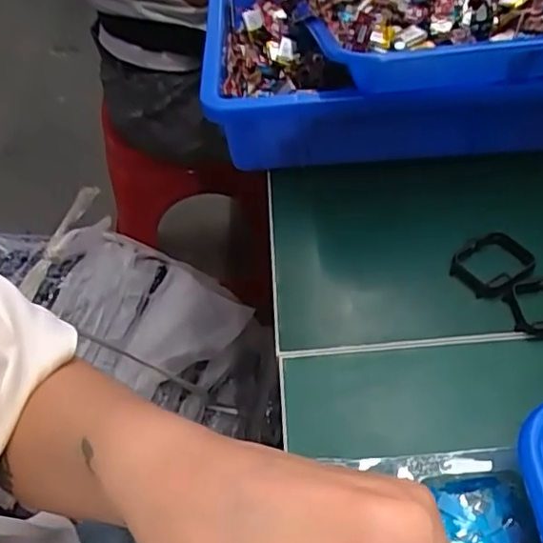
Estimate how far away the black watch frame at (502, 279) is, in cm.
36.7
